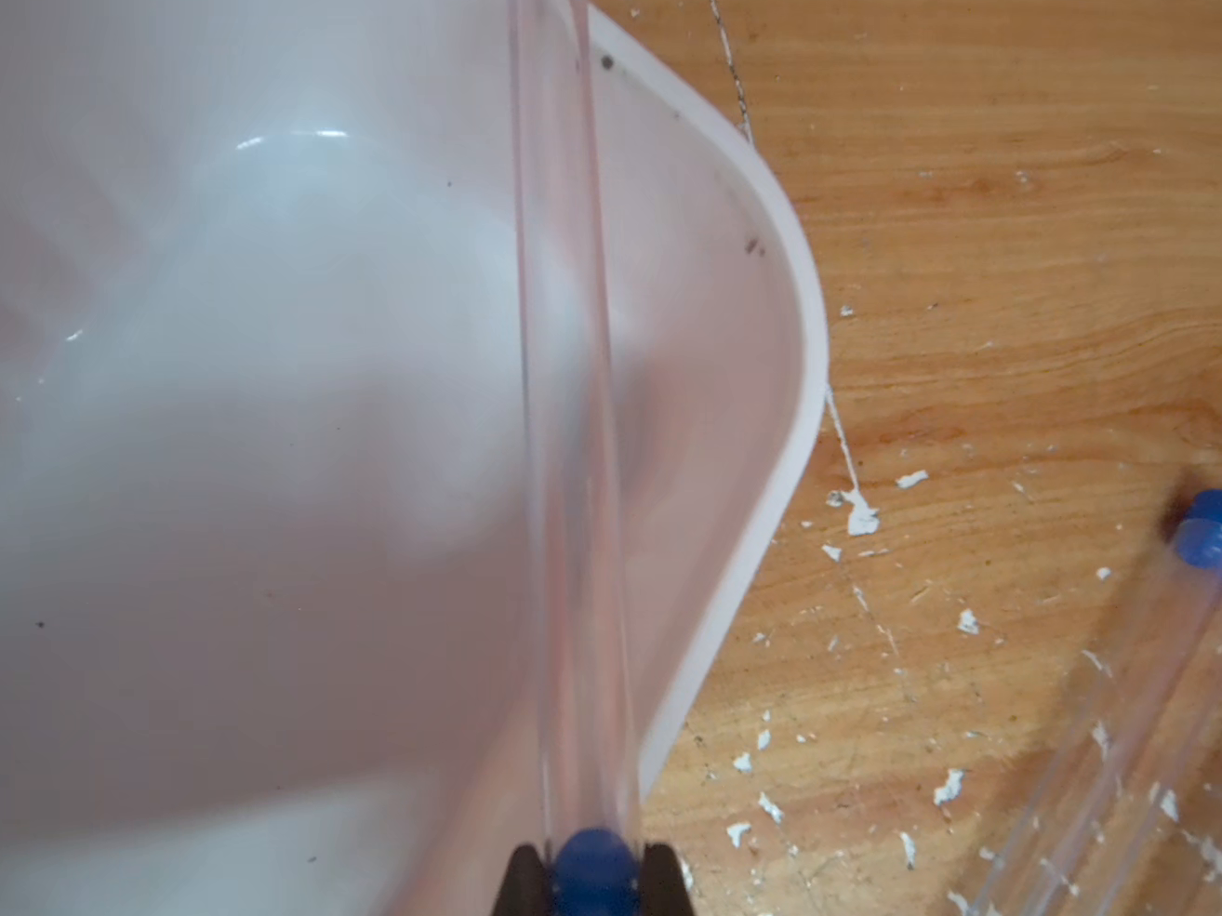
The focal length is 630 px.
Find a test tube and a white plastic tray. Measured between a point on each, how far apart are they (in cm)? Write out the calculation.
Test tube: at (1168, 607), depth ≈ 19.7 cm
White plastic tray: at (121, 805), depth ≈ 14.1 cm
Difference across the image ≈ 28.9 cm
Depth difference = 19.7 - 14.1 = 5.6 cm
Straight-line distance = sqrt(difference across the image^2 + depth difference^2) = sqrt(28.9^2 + 5.6^2) = 29.4 cm
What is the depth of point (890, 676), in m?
0.180
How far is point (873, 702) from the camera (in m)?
0.179
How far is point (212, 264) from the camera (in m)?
0.156
